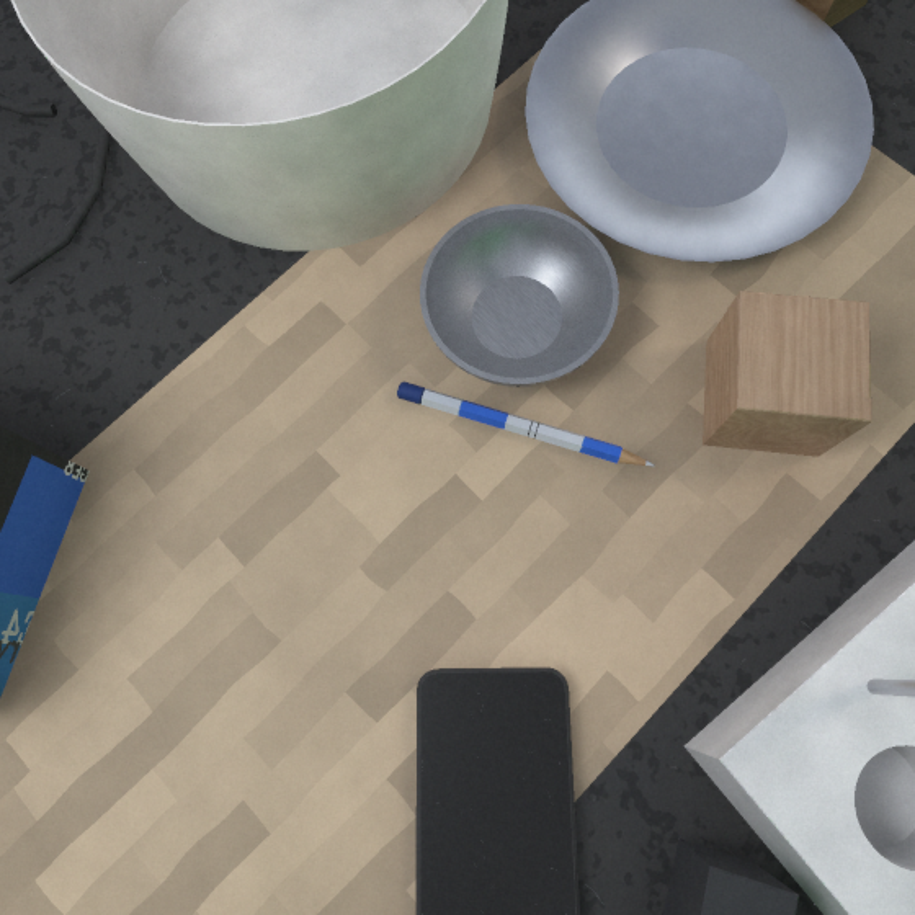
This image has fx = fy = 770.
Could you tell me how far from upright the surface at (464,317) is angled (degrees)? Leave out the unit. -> 57
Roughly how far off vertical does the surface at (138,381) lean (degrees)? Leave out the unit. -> 90
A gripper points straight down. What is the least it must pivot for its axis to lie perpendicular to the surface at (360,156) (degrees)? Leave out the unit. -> 85
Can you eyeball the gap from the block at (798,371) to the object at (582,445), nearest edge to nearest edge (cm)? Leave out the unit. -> 2.7
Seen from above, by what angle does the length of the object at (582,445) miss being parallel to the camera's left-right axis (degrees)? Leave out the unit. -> 18
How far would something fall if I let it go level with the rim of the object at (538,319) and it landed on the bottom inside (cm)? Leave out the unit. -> 2.8
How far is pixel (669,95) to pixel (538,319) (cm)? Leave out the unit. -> 15.4
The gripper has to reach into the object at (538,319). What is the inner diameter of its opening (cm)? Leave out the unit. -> 9.0
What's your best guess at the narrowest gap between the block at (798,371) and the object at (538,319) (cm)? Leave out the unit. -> 4.9
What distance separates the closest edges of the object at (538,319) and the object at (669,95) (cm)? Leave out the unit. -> 1.3
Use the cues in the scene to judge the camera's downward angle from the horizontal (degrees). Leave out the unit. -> 74
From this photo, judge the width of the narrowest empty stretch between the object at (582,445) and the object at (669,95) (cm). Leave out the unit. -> 9.9
